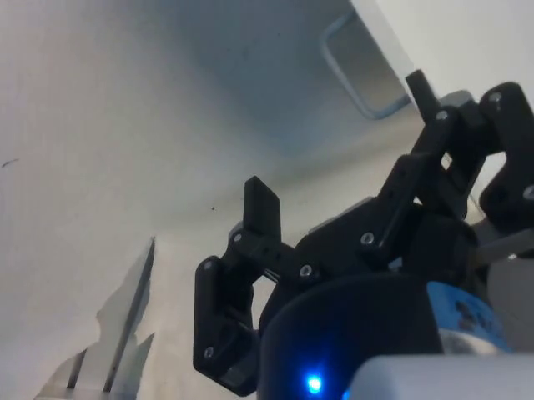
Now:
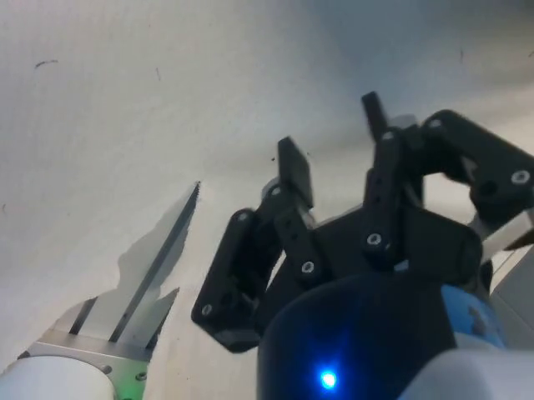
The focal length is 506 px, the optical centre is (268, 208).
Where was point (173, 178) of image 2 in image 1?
[130, 238]
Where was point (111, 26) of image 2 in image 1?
[56, 125]
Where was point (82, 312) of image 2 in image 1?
[75, 367]
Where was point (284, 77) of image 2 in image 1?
[207, 140]
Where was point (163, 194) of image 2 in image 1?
[125, 252]
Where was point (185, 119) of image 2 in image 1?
[131, 187]
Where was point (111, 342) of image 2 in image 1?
[105, 392]
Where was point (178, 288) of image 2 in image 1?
[153, 333]
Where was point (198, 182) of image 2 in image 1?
[154, 238]
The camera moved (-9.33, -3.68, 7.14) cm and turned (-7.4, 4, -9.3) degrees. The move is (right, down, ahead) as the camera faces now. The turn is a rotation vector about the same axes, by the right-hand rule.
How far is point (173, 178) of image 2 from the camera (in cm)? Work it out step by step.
In image 1: (130, 238)
Lens distortion: small
Corrected for the turn = (130, 238) rotated by (7.4, -4, 9.3) degrees = (93, 147)
Shift in x = 93 - 173 = -80 px
Pixels from centre = 93 - 268 = -175 px
Depth = (focal length * move right - pixels from centre * move ahead) / shift = (506 * (-9.33) - (-175) * 7.14) / (-80) = (-4720.98 - (-1249.5)) / (-80) = -3471.48 / (-80) = 43.4 cm
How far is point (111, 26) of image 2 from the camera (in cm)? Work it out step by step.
In image 1: (56, 125)
Lens distortion: small
Corrected for the turn = (56, 125) rotated by (7.4, -4, 9.3) degrees = (28, 13)
Shift in x = 28 - 111 = -83 px
Pixels from centre = 28 - 268 = -240 px
Depth = (focal length * move right - pixels from centre * move ahead) / shift = (506 * (-9.33) - (-240) * 7.14) / (-83) = (-4720.98 - (-1713.6)) / (-83) = -3007.38 / (-83) = 36.2 cm
